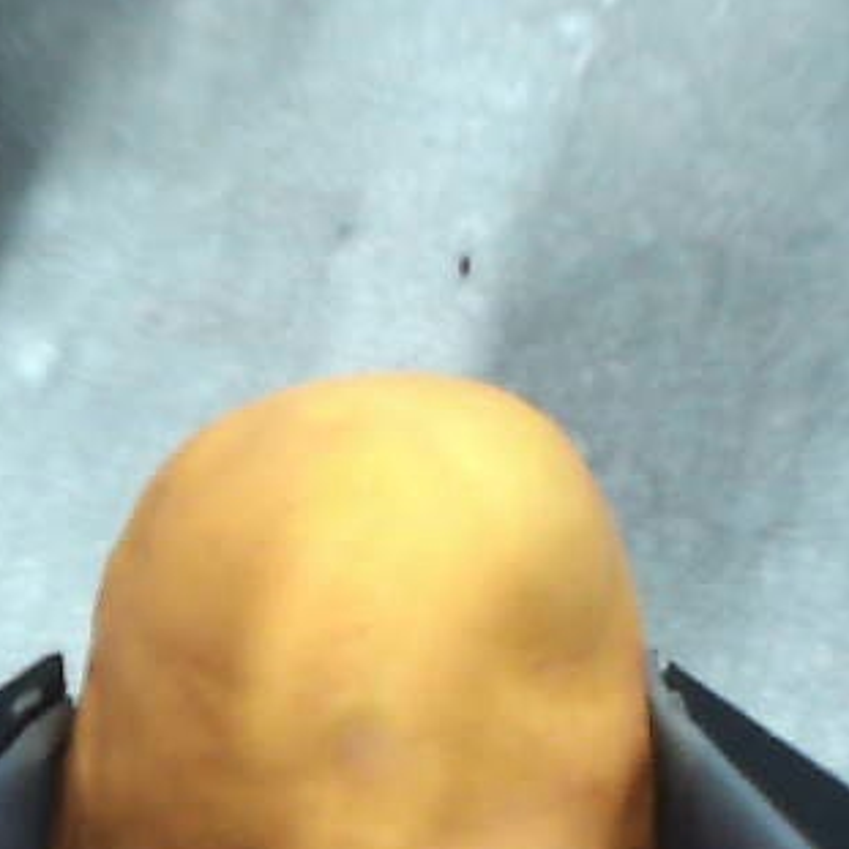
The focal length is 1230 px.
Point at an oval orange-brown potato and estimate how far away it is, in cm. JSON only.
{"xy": [358, 773], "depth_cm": 9.1}
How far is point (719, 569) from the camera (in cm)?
22.7
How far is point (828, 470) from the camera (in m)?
0.225
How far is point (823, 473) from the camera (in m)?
0.225
